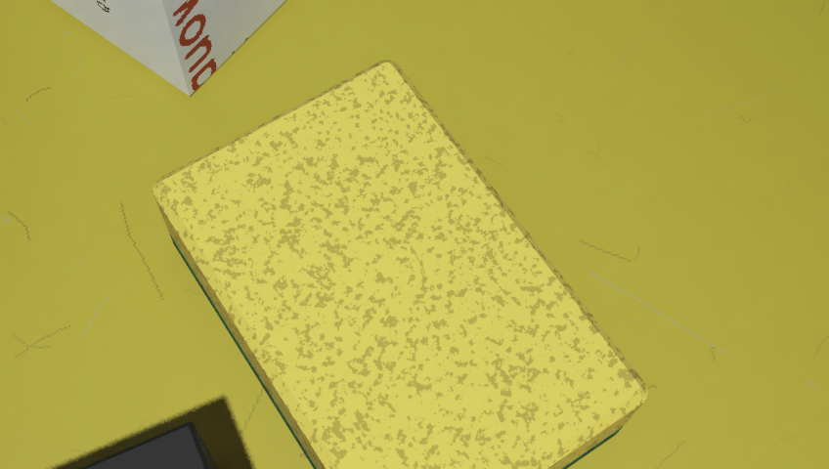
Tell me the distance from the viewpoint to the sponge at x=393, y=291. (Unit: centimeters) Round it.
That's 21 centimeters.

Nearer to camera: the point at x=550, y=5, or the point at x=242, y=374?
The point at x=242, y=374 is nearer.

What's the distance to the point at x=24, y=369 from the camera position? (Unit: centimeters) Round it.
23 centimeters.

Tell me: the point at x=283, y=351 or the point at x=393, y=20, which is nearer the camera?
The point at x=283, y=351 is nearer the lens.

